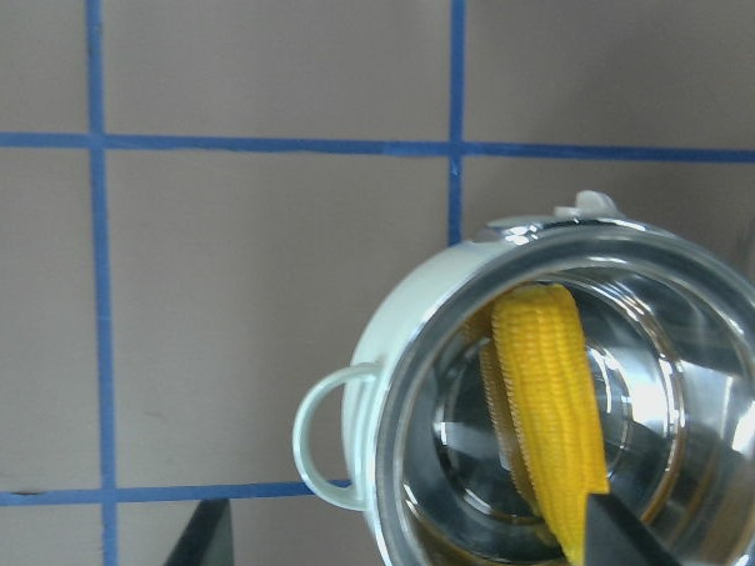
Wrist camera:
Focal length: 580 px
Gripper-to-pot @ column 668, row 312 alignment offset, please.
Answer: Right: 170 millimetres / up: 32 millimetres
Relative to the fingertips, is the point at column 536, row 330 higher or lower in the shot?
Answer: Higher
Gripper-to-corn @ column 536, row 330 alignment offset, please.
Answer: Right: 86 millimetres / up: 25 millimetres
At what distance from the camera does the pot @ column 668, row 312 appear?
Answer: 340 millimetres
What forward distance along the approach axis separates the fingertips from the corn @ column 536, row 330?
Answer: 162 millimetres
